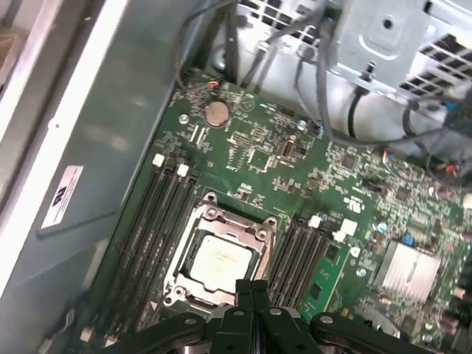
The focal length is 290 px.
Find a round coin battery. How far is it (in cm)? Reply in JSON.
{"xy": [216, 113], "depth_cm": 24.2}
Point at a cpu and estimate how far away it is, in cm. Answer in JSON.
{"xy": [222, 262], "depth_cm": 24.0}
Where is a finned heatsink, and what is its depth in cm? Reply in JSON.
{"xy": [409, 273], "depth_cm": 25.1}
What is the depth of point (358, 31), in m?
0.173
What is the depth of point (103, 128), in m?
0.150
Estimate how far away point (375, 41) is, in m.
0.174
